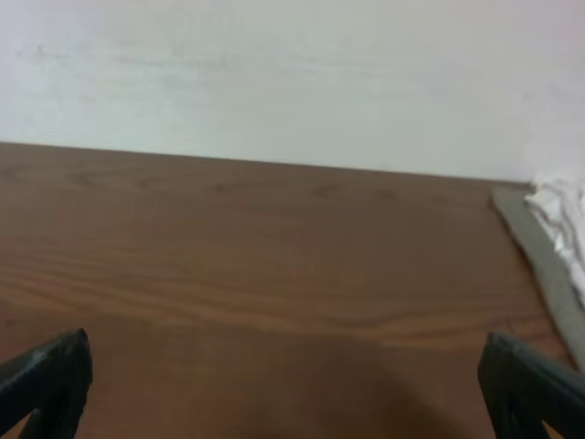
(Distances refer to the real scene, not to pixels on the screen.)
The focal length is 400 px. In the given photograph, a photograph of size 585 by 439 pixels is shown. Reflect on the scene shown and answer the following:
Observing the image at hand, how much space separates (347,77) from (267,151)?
0.161m

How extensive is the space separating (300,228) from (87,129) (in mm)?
402

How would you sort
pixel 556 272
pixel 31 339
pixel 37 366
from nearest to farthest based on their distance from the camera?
pixel 37 366
pixel 31 339
pixel 556 272

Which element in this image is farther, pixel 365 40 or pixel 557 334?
pixel 365 40

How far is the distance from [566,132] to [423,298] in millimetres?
380

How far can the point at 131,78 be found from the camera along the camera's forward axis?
57.2 cm

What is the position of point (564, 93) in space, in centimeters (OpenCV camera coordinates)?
(36.7, -17.0, 53.5)

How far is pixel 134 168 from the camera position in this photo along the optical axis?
567 millimetres

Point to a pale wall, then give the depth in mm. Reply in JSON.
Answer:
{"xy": [288, 73], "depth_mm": 550}

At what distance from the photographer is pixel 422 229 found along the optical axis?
0.472 metres

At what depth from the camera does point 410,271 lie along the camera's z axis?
403mm

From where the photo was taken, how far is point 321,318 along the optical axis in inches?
13.28

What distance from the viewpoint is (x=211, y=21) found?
1.719ft

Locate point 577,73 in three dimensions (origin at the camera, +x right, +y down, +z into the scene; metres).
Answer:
(0.374, -0.191, 0.522)

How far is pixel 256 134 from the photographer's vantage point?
1.966 feet

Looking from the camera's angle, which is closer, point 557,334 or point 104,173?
point 557,334

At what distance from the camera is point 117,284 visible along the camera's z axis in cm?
35.6

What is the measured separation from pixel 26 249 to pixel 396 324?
367 millimetres
